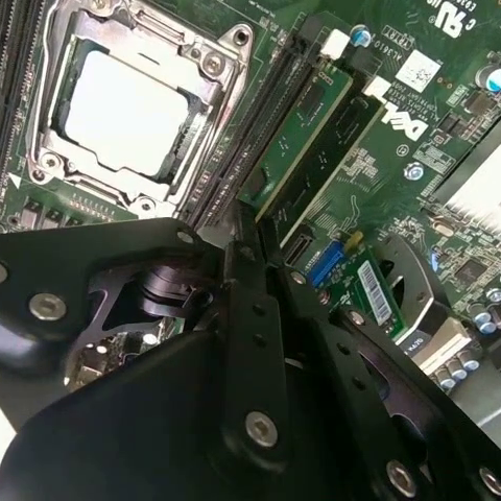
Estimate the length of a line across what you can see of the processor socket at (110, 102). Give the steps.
Actual size ~ 7.7 cm
Endpoints: (39, 87), (222, 127)
Size in pixels = sqrt((222 - 39)**2 + (127 - 87)**2) = 187 px
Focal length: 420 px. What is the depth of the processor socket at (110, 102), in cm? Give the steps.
Depth = focal length * actual size / size in pixels = 420 * 7.7 / 187 = 17.3 cm
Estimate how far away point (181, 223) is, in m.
0.127
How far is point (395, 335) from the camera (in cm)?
14.0
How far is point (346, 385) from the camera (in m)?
0.083
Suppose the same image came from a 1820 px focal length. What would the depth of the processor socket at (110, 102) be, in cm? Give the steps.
Depth = focal length * actual size / size in pixels = 1820 * 7.7 / 187 = 74.9 cm
